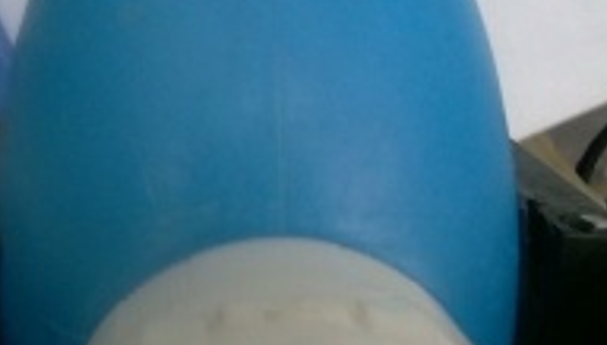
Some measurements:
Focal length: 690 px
What's the depth of the surface at x=535, y=36 in this frame (m)? Roughly is fine. Reply in plain English.
=> Roughly 0.43 meters from the viewpoint.
Which of these is closer to the viewer: the surface at x=573, y=156 or the surface at x=399, y=106? Reply in plain English.
=> The surface at x=399, y=106, I think.
How much distance separates the camera from the surface at x=74, y=1 (m)? Roughly is fine. Reply in plain English.
=> Roughly 0.08 meters from the viewpoint.
